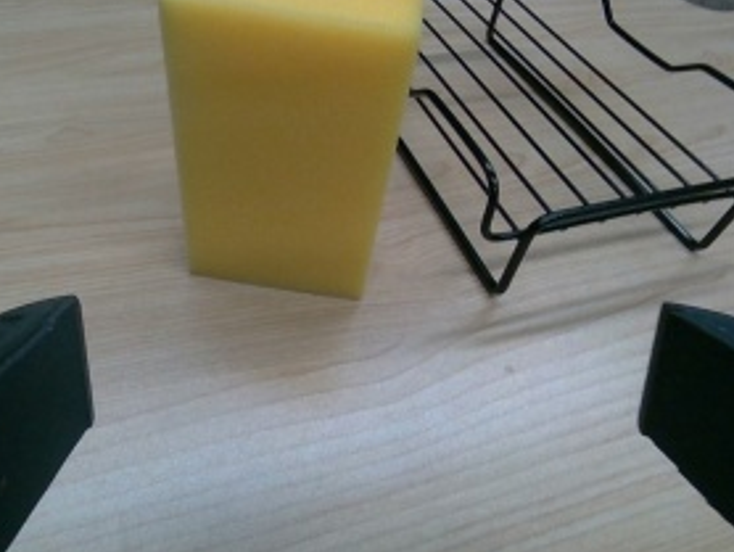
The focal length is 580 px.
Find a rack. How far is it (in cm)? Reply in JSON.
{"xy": [563, 143], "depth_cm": 30.4}
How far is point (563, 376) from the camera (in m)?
0.21
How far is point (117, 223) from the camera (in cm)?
24.2
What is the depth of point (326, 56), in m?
0.15
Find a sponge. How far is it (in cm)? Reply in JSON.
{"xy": [289, 40], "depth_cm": 14.9}
